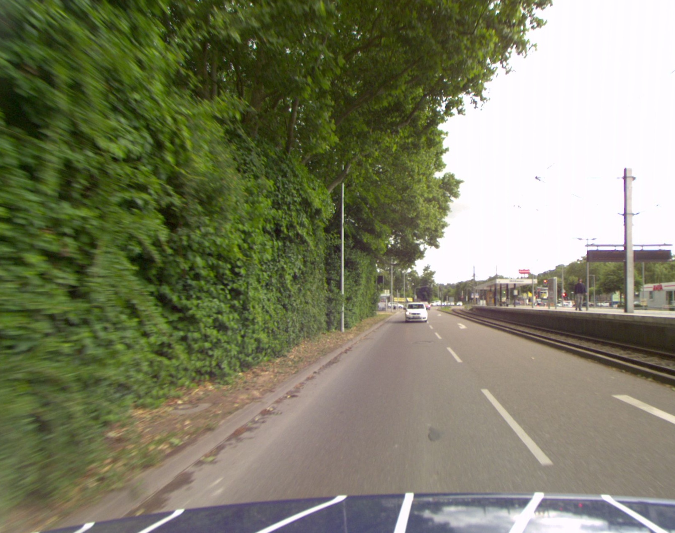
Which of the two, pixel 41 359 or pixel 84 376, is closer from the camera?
pixel 41 359

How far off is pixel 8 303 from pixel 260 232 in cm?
477

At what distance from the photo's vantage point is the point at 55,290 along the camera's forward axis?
3429 mm

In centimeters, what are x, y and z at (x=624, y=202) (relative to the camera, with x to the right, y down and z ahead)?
(1314, -301, 1565)

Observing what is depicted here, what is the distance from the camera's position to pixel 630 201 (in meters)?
15.4

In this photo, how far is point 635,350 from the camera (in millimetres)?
11167

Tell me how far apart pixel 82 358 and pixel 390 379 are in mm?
5722

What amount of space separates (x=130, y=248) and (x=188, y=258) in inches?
67.9

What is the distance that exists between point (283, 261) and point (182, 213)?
4.19m

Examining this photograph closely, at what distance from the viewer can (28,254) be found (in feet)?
10.00

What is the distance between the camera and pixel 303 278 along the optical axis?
1030 cm

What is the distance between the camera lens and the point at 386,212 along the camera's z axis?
784 inches

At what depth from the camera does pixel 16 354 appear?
2.87 meters

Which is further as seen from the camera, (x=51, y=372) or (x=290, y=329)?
(x=290, y=329)

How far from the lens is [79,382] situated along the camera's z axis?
10.7ft

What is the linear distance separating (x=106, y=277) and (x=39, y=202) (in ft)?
2.40

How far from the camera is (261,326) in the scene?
25.7 feet

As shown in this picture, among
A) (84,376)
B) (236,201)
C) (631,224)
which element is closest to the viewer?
(84,376)

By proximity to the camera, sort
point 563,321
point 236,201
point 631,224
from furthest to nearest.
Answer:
1. point 563,321
2. point 631,224
3. point 236,201

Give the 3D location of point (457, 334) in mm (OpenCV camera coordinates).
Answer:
(5756, 3223, 17206)

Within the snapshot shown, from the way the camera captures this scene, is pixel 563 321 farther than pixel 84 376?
Yes

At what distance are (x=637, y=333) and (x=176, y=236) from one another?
14669 mm

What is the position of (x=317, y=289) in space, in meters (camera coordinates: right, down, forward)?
(-0.59, 0.90, 14.56)
